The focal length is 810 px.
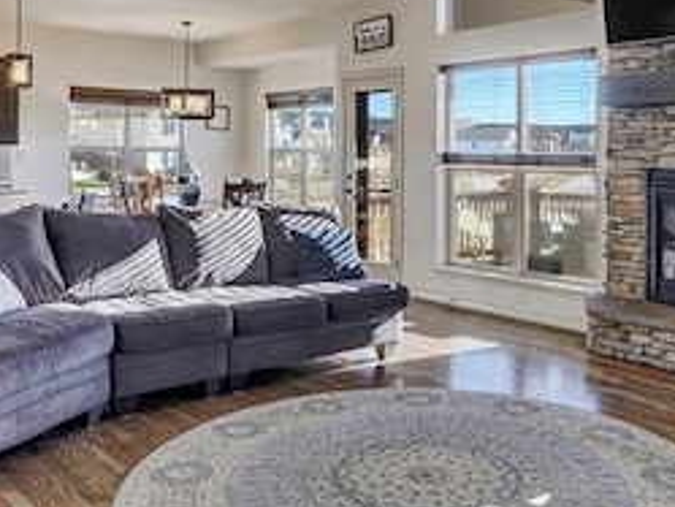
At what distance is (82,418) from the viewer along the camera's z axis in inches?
163

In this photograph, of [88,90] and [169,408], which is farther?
[88,90]

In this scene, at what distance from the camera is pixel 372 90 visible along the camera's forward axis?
7.77 metres

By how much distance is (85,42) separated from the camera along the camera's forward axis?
9.81 m

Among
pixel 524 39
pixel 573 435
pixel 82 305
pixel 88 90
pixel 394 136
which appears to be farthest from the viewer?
pixel 88 90

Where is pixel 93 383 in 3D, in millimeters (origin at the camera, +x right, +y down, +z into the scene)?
(-1146, 596, 4025)

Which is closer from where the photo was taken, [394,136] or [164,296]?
[164,296]

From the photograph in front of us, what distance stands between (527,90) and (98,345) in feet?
13.1

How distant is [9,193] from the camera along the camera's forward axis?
29.9 feet

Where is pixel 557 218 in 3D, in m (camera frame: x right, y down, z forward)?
(1.76, -0.30, 6.38)

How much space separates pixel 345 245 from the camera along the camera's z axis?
5465mm

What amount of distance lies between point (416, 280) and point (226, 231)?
265 centimetres

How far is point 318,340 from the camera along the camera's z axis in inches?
191

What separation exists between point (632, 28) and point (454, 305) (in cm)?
289

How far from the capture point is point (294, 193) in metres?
10.9

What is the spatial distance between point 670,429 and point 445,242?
11.5ft

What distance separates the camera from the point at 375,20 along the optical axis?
7.50 m

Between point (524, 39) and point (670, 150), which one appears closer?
point (670, 150)

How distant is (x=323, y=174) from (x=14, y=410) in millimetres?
7083

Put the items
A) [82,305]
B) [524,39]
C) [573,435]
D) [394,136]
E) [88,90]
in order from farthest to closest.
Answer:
[88,90]
[394,136]
[524,39]
[82,305]
[573,435]

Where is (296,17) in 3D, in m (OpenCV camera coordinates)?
(-0.43, -2.55, 8.54)

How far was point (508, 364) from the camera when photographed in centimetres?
513

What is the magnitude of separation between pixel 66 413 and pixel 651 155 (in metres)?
3.82
